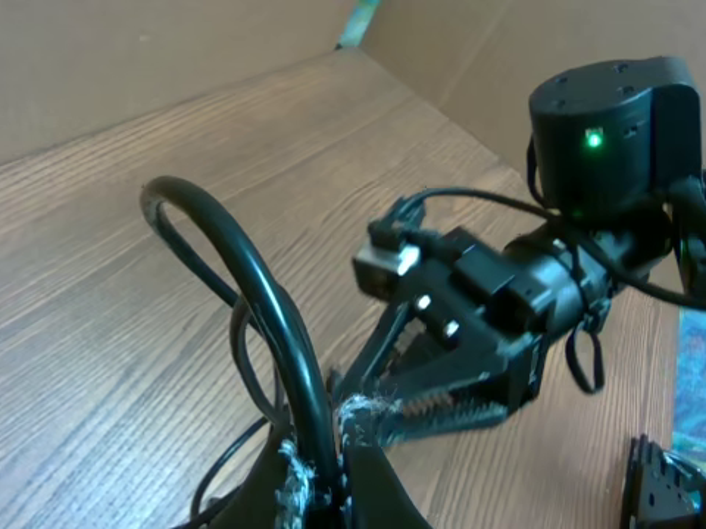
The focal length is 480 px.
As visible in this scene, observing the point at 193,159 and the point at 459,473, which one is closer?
the point at 459,473

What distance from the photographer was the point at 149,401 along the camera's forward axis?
39.9 centimetres

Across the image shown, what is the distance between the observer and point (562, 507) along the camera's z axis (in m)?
0.519

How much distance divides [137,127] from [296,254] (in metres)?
0.256

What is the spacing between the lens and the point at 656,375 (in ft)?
2.420

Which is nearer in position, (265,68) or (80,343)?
(80,343)

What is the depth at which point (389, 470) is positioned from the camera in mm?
69

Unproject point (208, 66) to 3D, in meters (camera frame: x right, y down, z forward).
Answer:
(-0.198, -0.270, 0.641)

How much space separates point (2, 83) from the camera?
412 millimetres

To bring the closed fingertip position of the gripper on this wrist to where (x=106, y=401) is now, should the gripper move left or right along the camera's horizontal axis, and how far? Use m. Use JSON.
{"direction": "left", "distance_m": 0.199}

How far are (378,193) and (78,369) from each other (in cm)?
46.5

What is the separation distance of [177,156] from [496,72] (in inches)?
23.67

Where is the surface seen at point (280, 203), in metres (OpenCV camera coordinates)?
(-0.094, -0.079, 0.612)

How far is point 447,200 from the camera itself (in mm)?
783

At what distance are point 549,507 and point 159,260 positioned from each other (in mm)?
485

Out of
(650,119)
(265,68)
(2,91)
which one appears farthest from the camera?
(265,68)

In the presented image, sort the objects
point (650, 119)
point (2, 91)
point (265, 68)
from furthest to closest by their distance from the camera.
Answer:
point (265, 68) → point (2, 91) → point (650, 119)

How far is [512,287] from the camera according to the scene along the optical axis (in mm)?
221

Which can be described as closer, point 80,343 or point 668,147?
point 668,147

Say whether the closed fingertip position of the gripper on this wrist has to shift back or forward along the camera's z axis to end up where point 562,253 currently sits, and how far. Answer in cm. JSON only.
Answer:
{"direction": "forward", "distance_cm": 16.1}

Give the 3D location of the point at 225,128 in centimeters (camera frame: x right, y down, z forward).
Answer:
(-17.6, -18.8, 65.3)

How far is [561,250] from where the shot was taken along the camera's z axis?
25.7 cm

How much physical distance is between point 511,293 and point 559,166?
7.5 centimetres

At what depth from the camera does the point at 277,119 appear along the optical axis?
0.716m

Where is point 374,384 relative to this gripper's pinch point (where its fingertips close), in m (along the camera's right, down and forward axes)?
(0.015, 0.024, 0.135)

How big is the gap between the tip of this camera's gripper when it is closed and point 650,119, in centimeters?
21.9

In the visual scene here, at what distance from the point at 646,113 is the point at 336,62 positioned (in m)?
0.769
